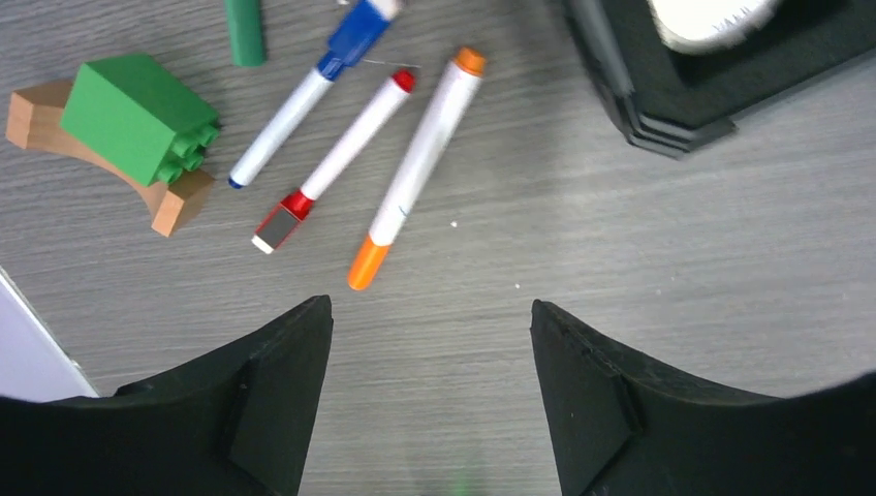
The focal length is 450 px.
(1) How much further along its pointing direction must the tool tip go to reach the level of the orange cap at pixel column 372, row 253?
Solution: The orange cap at pixel column 372, row 253: 53 mm.
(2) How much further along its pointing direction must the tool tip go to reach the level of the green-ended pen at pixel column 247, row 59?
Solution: The green-ended pen at pixel column 247, row 59: 88 mm.
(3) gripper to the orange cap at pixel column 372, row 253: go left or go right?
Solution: Left!
